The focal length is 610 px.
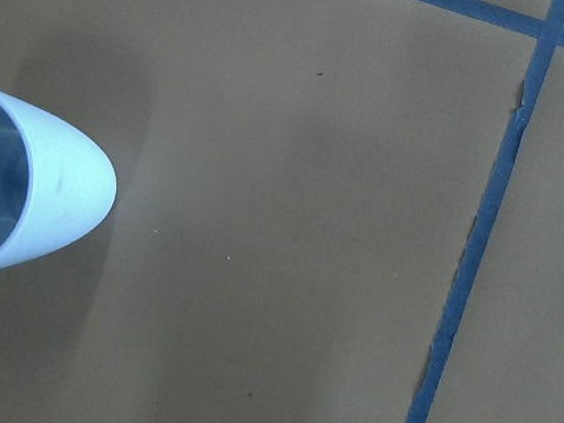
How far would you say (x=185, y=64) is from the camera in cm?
33.6

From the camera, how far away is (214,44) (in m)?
0.333

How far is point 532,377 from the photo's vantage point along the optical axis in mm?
312

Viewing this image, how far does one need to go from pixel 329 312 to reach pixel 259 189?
0.075 metres

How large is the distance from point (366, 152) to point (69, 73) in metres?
0.171

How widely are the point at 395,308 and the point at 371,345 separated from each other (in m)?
0.023

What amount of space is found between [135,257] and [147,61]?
0.107 metres

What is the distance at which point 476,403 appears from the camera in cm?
31.7

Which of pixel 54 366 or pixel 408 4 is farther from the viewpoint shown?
pixel 54 366

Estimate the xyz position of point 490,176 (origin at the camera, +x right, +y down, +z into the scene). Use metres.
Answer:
(0.109, -0.018, 0.313)

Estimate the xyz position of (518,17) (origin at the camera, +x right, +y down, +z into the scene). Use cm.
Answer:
(12.5, -10.2, 30.9)

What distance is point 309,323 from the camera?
32.8 centimetres

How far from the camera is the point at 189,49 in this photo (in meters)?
0.336

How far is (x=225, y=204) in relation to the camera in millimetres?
334

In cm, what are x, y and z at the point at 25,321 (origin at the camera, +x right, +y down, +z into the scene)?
(-14.0, 6.0, 35.2)

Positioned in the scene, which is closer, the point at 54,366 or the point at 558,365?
the point at 558,365

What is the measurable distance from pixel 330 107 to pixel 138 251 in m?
0.131

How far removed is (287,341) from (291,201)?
7.4 centimetres

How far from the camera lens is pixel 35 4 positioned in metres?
0.348

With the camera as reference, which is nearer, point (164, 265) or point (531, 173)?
point (531, 173)

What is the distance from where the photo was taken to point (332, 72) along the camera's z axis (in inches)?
12.76
